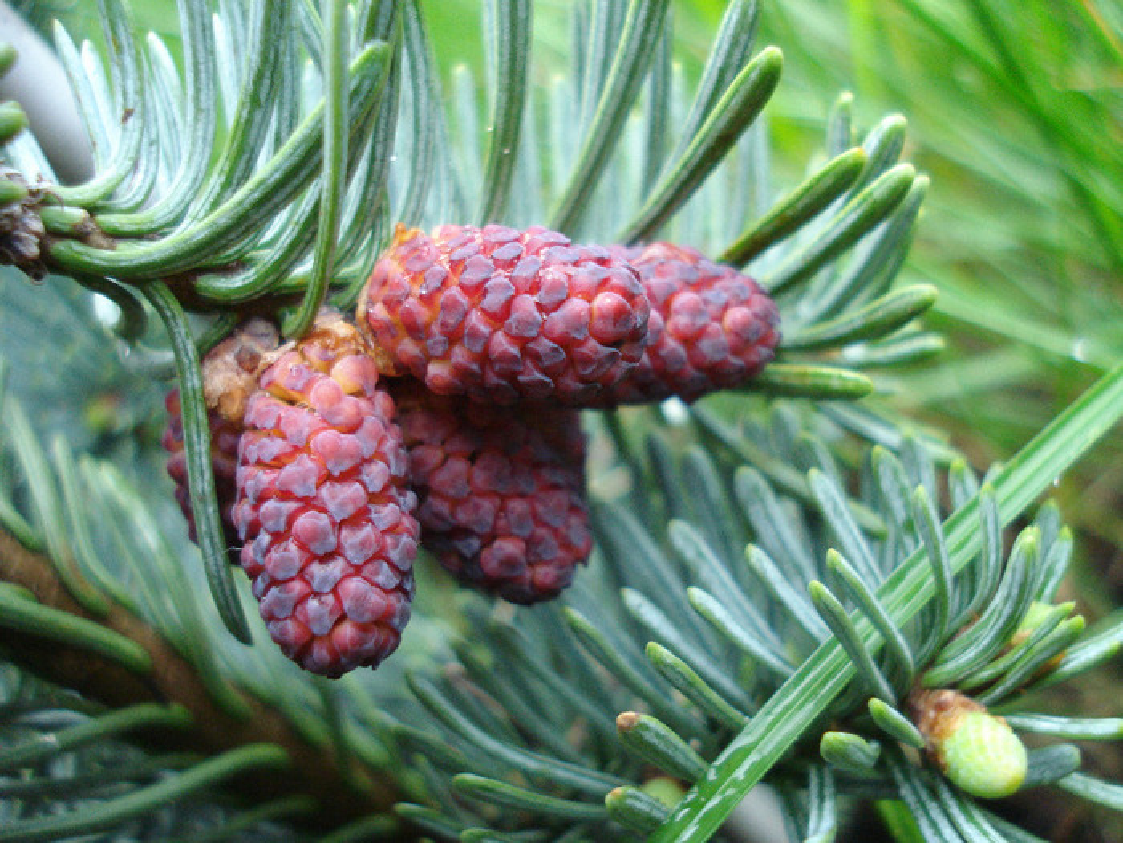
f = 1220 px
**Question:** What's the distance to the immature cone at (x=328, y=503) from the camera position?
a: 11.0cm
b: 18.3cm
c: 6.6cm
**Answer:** c

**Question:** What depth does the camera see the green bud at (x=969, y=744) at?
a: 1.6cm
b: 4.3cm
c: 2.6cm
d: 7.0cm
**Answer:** d

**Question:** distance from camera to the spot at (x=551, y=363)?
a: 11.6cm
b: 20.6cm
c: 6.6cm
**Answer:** c

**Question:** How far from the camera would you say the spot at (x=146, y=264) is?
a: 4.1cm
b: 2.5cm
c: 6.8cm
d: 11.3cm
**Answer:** c

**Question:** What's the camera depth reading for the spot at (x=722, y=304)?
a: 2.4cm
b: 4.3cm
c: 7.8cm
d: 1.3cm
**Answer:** c

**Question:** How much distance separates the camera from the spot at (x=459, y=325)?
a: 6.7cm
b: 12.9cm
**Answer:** a

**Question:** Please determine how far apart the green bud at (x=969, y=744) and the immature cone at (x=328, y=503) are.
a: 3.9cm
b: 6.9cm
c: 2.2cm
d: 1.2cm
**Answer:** a

